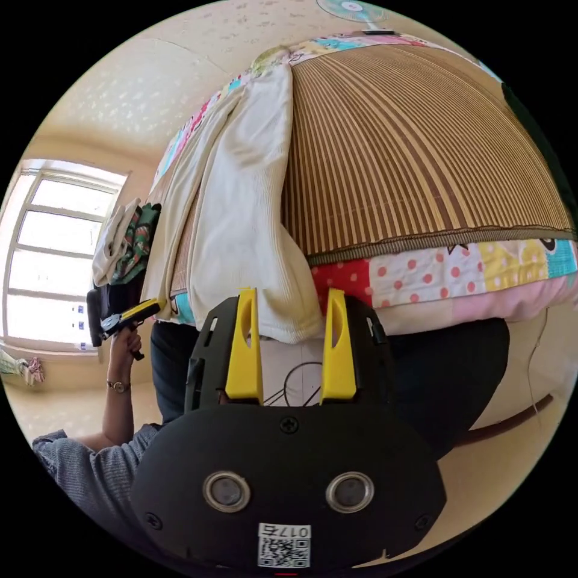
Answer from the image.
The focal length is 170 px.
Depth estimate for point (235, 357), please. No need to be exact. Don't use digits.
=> Seventy-two millimetres.
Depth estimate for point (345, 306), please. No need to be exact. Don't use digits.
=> One hundred millimetres.
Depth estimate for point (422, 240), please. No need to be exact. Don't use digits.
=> One hundred twenty-one millimetres.
